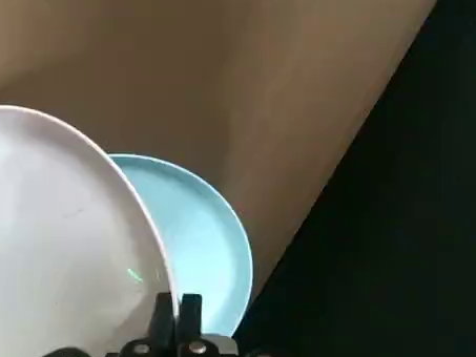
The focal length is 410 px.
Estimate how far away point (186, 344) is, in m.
0.110
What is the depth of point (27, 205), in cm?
17.3
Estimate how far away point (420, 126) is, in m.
0.611
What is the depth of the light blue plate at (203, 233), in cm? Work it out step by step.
Real span ≈ 12.1 cm
Opposite edges: (161, 161), (240, 319)
Apparent span = √((240 − 161)² + (319 − 161)²) = 177 px
Depth = focal length × real span ÷ apparent span = 410 × 12.1 ÷ 177 = 28.0 cm
